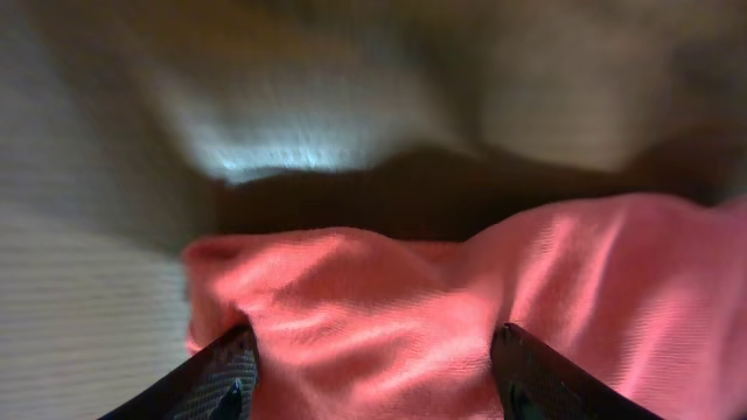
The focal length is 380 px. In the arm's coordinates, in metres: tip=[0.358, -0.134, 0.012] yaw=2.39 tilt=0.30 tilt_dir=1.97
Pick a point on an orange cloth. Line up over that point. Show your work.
Orange cloth: pixel (343, 314)
Where the gripper would land: (372, 342)
Error right in the image ≈ -0.006 m
Error up in the image ≈ 0.009 m
Image right, in the arm's axes = (cos(yaw), sin(yaw)) = (cos(2.39), sin(2.39)) = (-0.731, 0.683)
Image up, in the arm's axes = (-sin(yaw), cos(yaw)) = (-0.683, -0.731)
Move = error right × image right + error up × image up = -0.006 × (-0.731, 0.683) + 0.009 × (-0.683, -0.731) = (-0.002, -0.011) m
Goal = tip + move = (0.358, -0.134) + (-0.002, -0.011) = (0.356, -0.145) m
Length of the move = √((-0.002)² + (-0.011)²) = 0.011 m
Lined up before moving (within 0.02 m)? 0.011 < 0.02, so yes
